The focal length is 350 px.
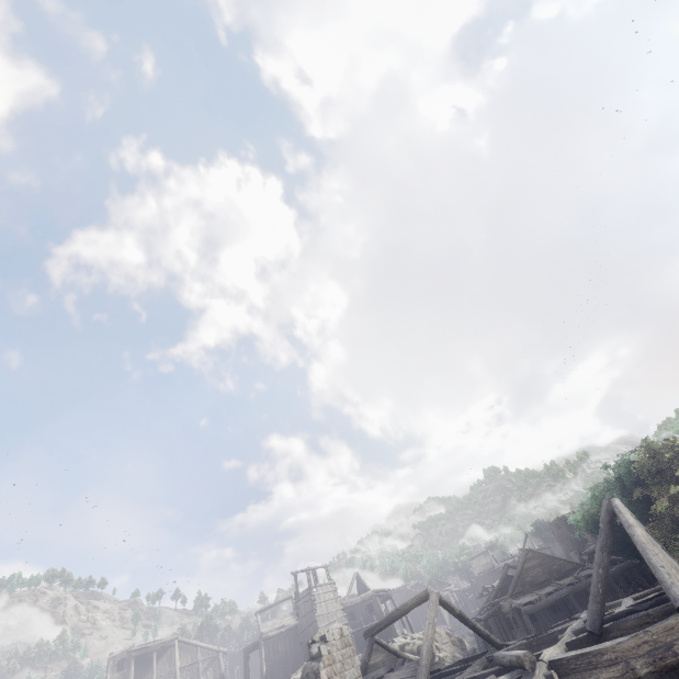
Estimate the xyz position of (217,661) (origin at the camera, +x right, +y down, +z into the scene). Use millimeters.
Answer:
(-14947, 39843, 43398)

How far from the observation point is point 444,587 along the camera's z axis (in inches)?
3075

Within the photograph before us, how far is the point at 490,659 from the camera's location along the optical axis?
16.4 meters

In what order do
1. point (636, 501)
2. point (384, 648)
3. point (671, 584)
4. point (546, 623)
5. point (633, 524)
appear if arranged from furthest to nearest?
point (546, 623) > point (636, 501) > point (384, 648) > point (633, 524) > point (671, 584)

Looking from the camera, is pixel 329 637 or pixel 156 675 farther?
pixel 156 675

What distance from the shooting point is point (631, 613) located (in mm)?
12427

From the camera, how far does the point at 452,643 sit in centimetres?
3475

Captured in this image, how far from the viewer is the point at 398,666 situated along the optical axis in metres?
15.0

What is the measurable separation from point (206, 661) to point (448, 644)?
2979 cm

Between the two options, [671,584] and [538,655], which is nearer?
[671,584]

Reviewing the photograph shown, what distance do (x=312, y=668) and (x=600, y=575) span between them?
10.5 metres

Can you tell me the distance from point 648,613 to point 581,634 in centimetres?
241

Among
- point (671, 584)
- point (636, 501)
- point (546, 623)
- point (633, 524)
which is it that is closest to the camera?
point (671, 584)

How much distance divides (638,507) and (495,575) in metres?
56.1

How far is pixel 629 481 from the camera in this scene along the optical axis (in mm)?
30025

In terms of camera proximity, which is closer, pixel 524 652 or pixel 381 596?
pixel 524 652

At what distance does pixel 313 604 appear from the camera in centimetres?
3537

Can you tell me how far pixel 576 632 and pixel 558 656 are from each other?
404 cm

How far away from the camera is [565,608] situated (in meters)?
31.9

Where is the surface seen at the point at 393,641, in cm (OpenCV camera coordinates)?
(531, 2953, 3417)

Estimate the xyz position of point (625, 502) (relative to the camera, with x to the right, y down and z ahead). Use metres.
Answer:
(23.66, 13.51, 28.62)

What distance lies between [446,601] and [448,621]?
6959 cm

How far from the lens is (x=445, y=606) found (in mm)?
16994
